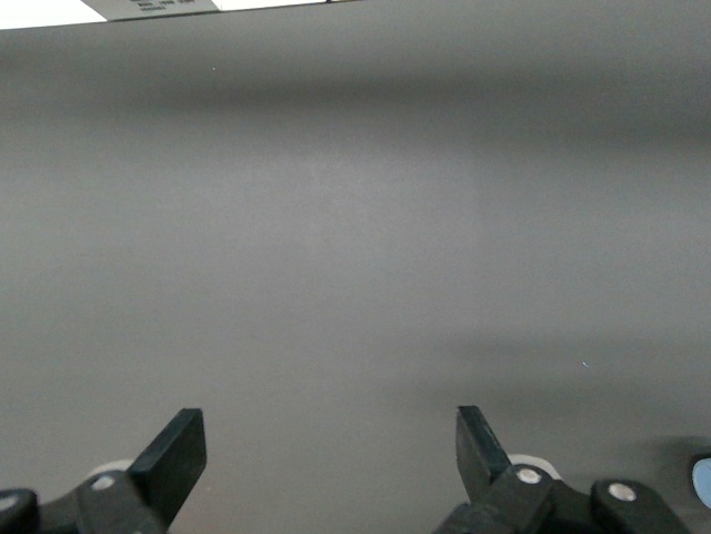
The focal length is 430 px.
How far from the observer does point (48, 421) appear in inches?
25.68

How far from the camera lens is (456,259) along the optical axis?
556 mm

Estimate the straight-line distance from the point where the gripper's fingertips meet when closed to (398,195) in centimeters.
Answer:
43.2

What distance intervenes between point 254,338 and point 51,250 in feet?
1.106

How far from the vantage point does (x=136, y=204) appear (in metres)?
0.611

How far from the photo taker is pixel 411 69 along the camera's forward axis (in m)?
0.549

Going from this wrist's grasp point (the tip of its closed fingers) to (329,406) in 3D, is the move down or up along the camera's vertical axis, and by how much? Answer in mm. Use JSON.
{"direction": "down", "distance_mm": 123}

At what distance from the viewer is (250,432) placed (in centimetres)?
60.9

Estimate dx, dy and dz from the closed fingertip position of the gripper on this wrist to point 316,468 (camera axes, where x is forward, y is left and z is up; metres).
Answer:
(0.435, 0.050, -0.213)

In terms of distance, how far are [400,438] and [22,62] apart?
0.758 m

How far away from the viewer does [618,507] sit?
9.1cm

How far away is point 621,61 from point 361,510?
0.667m

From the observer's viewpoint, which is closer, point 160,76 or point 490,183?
point 490,183

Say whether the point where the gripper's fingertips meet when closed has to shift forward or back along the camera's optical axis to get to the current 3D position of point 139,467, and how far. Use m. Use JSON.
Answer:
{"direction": "back", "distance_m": 0.048}

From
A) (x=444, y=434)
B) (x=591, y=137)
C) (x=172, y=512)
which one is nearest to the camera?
(x=172, y=512)

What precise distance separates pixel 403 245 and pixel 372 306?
91 mm

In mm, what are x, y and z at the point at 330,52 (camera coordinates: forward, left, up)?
(561, 37, 286)

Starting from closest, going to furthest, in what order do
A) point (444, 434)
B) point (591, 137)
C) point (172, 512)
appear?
point (172, 512) → point (591, 137) → point (444, 434)

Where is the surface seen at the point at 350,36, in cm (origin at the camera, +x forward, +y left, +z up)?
(55.6, 1.1, 30.6)

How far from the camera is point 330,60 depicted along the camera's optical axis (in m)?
0.562

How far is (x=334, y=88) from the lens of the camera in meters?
0.563

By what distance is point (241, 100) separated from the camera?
581mm

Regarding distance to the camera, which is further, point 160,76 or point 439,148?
point 160,76

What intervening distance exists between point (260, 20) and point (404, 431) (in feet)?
1.911

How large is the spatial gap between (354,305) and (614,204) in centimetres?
34.9

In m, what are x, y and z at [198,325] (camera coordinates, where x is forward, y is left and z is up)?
(0.610, 0.228, -0.076)

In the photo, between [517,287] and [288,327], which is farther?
[288,327]
